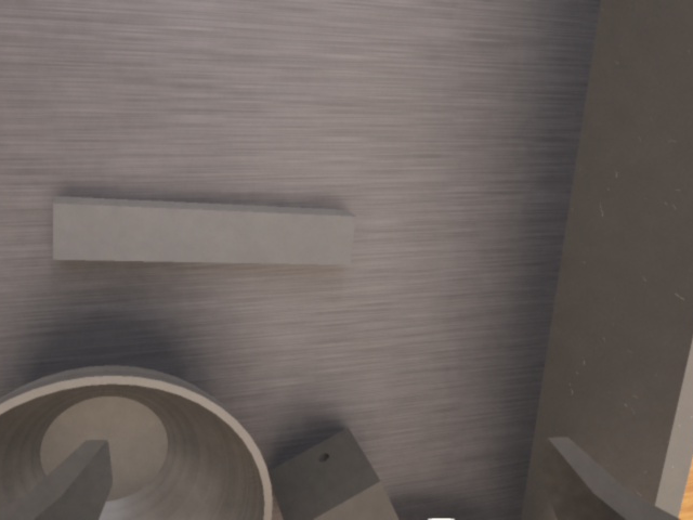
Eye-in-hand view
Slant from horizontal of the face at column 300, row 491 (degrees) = 90
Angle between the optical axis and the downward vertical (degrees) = 26
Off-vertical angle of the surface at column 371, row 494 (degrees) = 89
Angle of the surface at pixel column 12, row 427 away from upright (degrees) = 40
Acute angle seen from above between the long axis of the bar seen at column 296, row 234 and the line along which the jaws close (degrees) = 7
